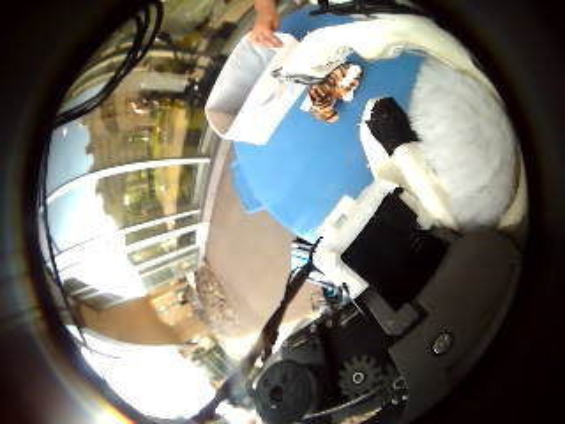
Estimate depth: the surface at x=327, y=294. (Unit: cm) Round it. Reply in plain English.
It's 52 centimeters away.
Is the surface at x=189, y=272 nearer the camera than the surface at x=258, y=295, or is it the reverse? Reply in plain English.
The surface at x=258, y=295 is the nearer one.
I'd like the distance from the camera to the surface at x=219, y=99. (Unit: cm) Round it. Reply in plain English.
I'd estimate 34 centimeters.
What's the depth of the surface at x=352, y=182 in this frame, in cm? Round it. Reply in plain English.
It's about 32 centimeters away.
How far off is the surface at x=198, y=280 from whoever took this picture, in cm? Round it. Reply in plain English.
460 centimeters.
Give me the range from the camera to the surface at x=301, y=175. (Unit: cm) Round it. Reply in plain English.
About 40 centimeters.
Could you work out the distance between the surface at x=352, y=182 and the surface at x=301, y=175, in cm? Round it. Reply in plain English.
Just about 15 centimeters.
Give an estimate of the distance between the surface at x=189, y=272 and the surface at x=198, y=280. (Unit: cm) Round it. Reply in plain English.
Just about 120 centimeters.
